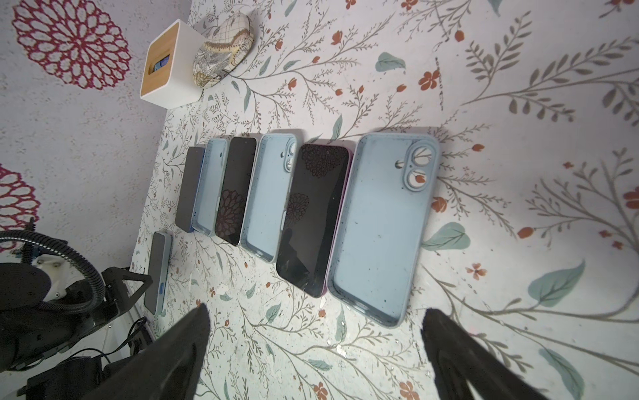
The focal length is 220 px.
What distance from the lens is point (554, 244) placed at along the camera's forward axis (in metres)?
0.14

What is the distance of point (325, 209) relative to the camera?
0.747ft

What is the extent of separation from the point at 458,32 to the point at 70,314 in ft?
1.71

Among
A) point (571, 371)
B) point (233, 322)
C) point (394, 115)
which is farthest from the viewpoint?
point (233, 322)

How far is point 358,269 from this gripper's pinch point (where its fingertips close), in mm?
121

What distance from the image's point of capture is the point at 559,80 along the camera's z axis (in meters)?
0.14

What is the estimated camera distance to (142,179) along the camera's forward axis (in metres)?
0.61

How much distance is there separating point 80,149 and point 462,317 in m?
0.76

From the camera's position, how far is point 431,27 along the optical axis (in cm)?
19.7

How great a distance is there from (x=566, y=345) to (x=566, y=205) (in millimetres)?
76

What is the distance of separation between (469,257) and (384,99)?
0.15 m

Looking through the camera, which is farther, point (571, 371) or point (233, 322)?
point (233, 322)

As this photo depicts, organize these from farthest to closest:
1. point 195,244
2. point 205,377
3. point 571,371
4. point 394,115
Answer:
point 195,244 → point 205,377 → point 394,115 → point 571,371

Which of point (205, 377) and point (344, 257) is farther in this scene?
point (205, 377)

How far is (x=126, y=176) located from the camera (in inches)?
23.02

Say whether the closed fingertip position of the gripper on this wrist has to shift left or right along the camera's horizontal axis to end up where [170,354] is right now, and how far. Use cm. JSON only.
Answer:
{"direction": "left", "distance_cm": 4.7}

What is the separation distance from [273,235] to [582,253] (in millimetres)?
258

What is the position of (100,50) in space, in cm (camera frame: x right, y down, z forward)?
(-48.8, -30.2, 49.9)

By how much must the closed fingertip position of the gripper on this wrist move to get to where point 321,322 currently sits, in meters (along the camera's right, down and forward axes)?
(0.005, 0.070, 0.131)

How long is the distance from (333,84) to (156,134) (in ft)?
1.92

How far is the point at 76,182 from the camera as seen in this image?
20.39 inches

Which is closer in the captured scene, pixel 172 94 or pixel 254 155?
pixel 254 155

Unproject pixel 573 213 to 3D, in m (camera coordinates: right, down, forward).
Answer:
(0.153, 0.010, 0.133)

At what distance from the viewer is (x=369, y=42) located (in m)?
0.23

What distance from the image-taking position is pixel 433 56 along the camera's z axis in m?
0.19

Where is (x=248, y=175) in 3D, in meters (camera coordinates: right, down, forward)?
(-0.098, -0.024, 0.313)

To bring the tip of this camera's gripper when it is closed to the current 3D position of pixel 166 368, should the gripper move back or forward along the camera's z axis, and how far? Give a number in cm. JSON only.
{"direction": "back", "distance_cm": 2.3}
